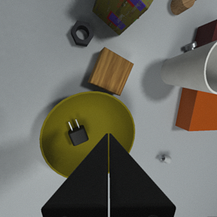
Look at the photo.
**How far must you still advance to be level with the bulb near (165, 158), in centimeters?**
14cm.

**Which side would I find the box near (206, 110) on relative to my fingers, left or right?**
Right.

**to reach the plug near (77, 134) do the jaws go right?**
No.

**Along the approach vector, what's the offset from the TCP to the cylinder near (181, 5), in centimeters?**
18cm.

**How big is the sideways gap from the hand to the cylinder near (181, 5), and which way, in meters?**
Right: 0.14m.

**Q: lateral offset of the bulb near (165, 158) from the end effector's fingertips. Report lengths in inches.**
Right: 6in.

